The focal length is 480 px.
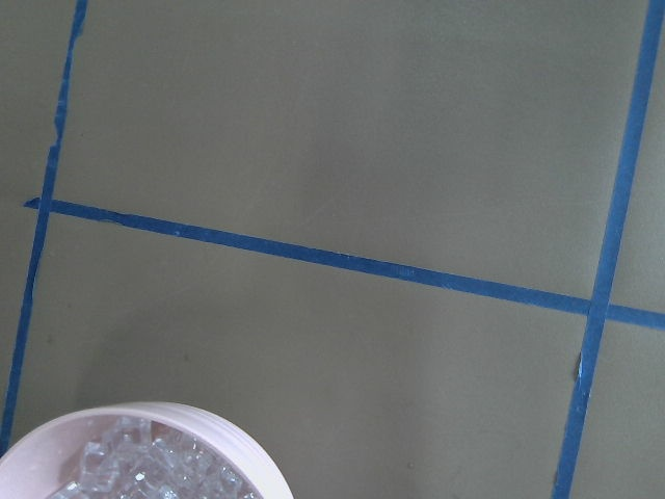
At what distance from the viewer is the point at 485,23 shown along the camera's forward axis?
317 mm

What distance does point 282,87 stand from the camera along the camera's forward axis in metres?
0.341

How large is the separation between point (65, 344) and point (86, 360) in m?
0.021

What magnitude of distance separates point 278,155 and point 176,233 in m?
0.095

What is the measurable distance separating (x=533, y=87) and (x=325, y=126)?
5.45 inches

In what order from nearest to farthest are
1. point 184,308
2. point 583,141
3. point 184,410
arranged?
point 184,410 < point 583,141 < point 184,308

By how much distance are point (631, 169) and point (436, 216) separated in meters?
0.123

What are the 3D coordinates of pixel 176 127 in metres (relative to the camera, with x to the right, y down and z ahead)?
(-0.116, -0.089, 0.354)

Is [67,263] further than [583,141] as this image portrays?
Yes

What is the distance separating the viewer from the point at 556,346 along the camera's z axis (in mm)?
307

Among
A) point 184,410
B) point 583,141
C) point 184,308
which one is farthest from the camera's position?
point 184,308

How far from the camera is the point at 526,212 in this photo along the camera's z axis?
1.020ft

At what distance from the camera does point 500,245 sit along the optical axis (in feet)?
1.029

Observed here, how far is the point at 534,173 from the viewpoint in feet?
1.018

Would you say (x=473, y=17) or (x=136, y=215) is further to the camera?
(x=136, y=215)

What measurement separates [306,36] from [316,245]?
0.483ft

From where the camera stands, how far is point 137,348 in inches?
14.07

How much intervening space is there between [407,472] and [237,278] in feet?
0.579

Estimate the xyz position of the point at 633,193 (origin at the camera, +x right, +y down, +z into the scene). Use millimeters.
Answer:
(187, -34, 300)

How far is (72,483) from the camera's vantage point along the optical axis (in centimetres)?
31.7

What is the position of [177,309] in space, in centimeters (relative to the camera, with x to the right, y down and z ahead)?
(-11.5, 4.5, 35.2)

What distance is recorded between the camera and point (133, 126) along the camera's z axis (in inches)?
14.18
